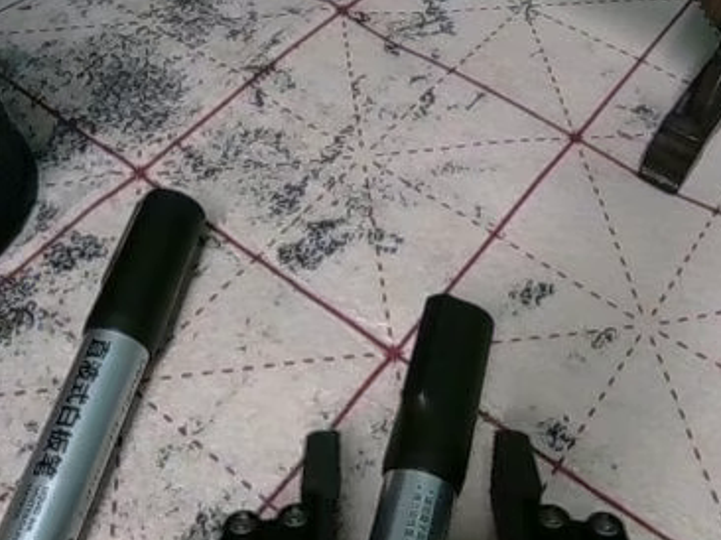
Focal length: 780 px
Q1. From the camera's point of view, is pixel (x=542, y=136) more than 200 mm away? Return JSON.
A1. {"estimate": true}

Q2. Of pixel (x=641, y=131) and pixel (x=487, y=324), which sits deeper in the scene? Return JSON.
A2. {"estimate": "pixel (x=641, y=131)"}

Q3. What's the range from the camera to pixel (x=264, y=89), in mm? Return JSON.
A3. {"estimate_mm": 269}

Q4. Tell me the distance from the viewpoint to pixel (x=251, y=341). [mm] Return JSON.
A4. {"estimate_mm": 214}

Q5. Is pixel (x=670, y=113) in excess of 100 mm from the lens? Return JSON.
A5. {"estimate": true}

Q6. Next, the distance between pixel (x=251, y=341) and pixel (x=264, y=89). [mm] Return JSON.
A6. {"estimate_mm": 99}

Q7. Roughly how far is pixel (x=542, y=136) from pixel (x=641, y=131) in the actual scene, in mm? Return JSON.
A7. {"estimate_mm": 34}

